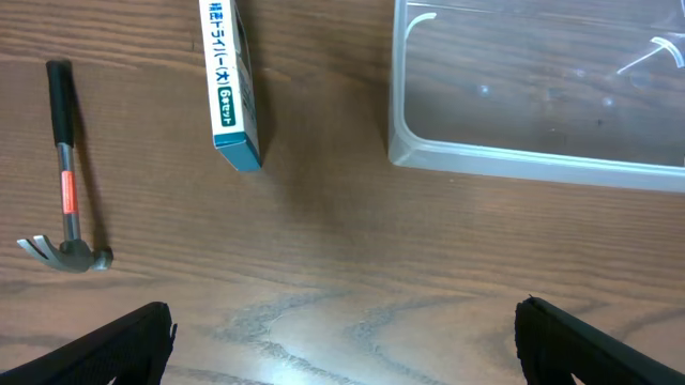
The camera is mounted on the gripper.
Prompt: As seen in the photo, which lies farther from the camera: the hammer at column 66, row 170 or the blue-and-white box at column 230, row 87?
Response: hammer

